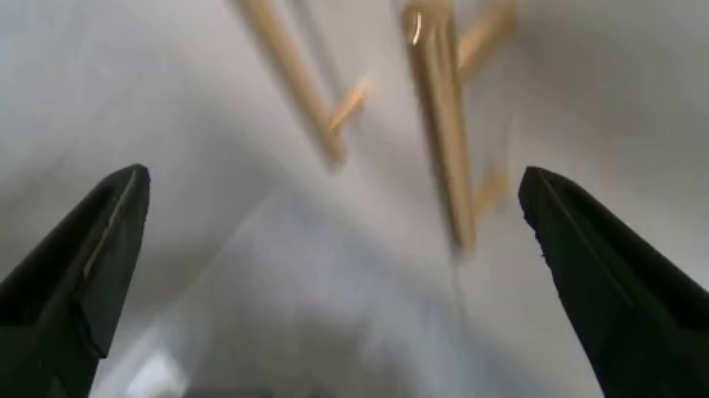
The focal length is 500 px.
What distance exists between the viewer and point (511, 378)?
66.0 centimetres

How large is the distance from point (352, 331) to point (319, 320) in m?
0.054

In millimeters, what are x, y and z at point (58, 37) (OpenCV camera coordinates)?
(-347, -190, 548)

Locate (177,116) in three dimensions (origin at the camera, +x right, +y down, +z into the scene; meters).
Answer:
(-0.259, -0.120, 0.706)

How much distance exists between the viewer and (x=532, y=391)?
0.648 metres

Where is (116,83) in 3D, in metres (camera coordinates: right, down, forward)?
(-0.313, -0.153, 0.624)

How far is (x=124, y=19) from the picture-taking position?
566 millimetres

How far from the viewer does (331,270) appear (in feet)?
2.507

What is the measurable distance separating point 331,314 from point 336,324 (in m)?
0.015

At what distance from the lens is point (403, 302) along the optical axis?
718mm

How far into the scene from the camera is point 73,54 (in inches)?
22.67

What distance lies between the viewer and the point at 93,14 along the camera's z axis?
0.544m

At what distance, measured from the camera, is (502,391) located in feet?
2.151

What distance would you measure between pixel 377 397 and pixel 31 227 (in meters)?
0.562

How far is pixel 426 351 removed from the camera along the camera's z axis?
0.690 meters
